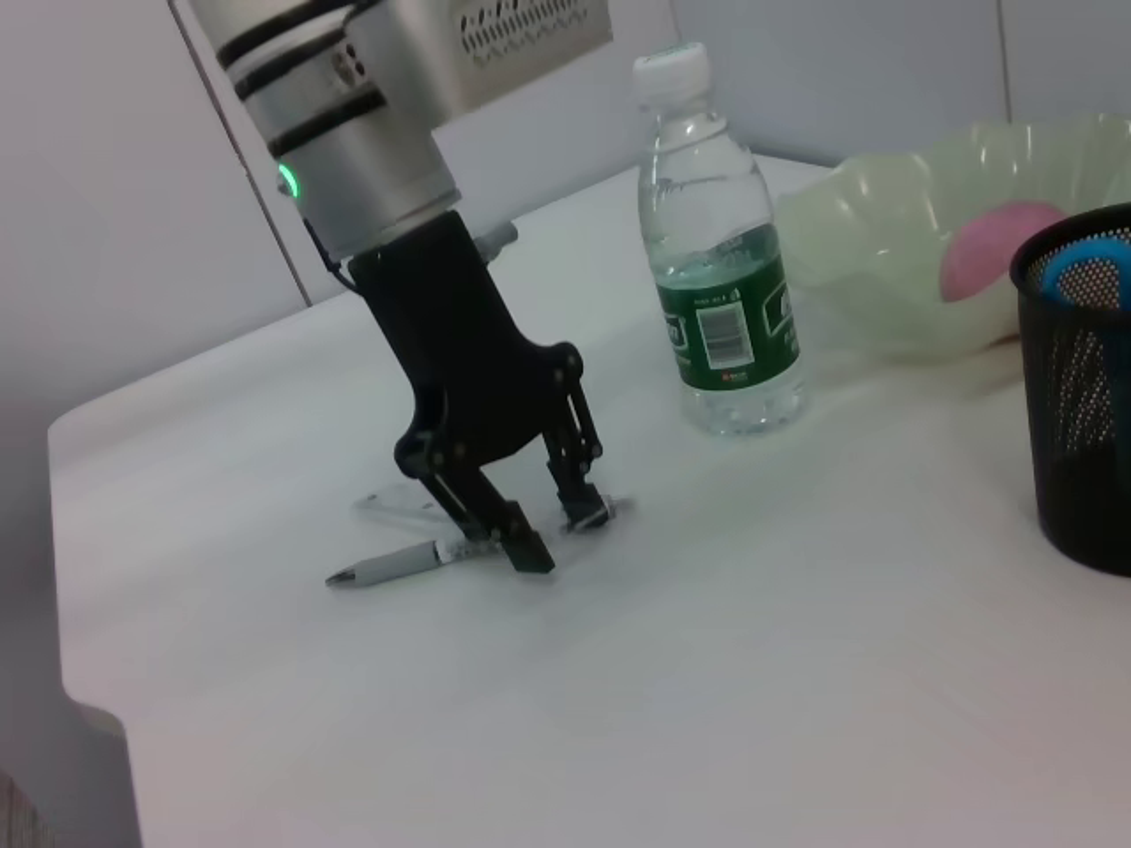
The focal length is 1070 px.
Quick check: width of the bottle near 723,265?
Looks like 5.8 cm.
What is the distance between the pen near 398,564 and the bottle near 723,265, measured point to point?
20.1 cm or so.
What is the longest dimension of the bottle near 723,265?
17.9 cm end to end.
